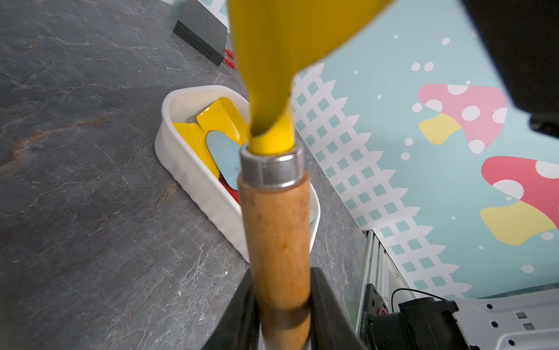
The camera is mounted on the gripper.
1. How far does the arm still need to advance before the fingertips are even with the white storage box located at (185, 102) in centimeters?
18.6
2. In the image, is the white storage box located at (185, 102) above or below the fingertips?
above
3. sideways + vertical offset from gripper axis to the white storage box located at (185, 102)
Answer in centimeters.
left by 11.9, then up by 4.7
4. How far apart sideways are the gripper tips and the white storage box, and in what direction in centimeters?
left by 11.9
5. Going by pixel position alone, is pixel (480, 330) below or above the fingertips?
below
